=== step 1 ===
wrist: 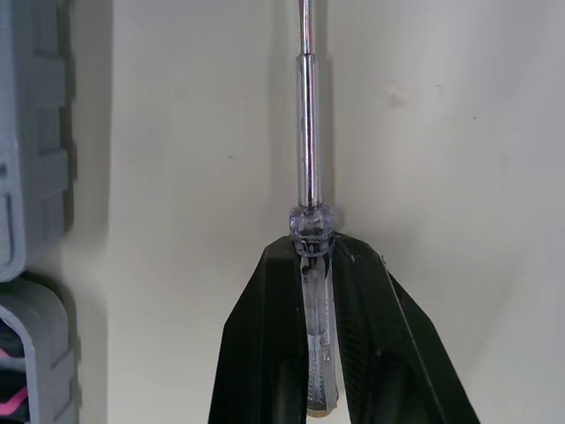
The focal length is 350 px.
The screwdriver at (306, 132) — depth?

8.9 cm

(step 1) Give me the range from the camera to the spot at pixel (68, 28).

9.2 cm

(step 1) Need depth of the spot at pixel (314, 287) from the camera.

9.6 cm

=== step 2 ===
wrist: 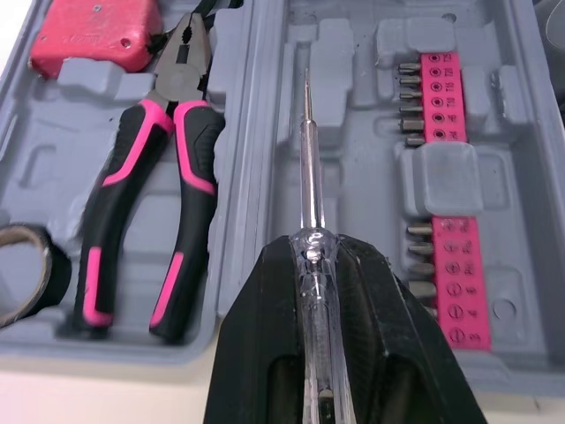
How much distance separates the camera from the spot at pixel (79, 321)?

12.7 cm

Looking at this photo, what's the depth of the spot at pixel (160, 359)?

11.8 cm

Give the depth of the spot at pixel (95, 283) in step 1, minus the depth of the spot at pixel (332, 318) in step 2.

3.5 cm

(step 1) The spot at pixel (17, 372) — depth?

13.0 cm

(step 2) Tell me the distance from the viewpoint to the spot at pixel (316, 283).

9.1 cm

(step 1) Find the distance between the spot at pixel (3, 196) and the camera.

9.2 cm

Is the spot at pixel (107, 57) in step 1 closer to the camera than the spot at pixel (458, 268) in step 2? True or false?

true

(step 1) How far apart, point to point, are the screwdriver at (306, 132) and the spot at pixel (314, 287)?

4.2 cm

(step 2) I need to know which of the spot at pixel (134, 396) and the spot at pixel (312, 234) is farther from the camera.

the spot at pixel (134, 396)

